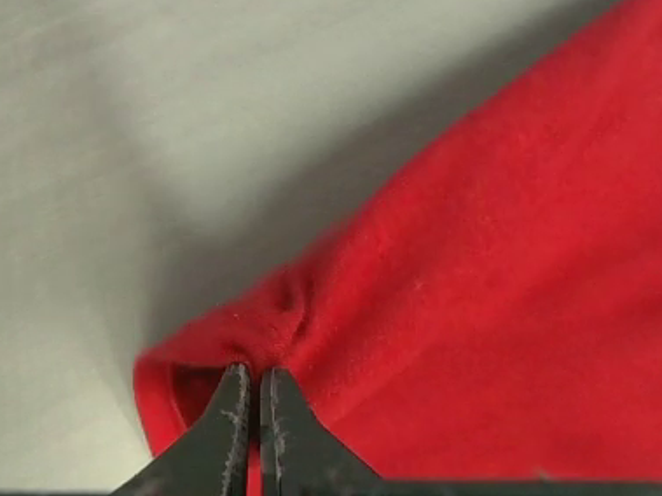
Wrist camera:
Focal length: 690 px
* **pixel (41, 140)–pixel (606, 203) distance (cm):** 17.0
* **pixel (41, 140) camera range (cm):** 19.7
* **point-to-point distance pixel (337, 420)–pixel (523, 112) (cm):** 10.4
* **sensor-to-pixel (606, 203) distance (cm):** 21.5
